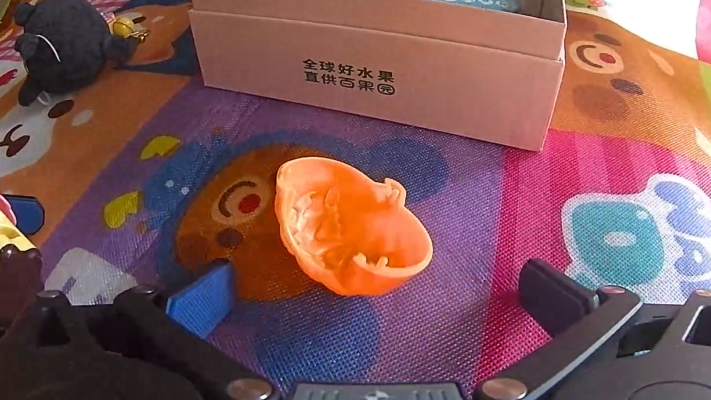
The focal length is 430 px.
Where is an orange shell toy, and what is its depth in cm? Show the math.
Position in the image: (351, 227)
Endpoints: (312, 156), (385, 294)
Size in the image = √((385 - 312)² + (294 - 156)²) = 156 px
Actual size ≈ 5.1 cm
Distance = focal length × actual size / size in the image = 430 × 5.1 / 156 = 14.1 cm
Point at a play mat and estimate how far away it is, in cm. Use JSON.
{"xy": [632, 175], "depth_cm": 18.8}
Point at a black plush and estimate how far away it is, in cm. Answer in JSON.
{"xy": [64, 47], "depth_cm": 23.0}
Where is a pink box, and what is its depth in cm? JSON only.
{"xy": [383, 58], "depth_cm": 20.0}
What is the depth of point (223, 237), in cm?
17.0
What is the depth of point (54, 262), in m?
0.154
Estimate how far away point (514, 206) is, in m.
0.180
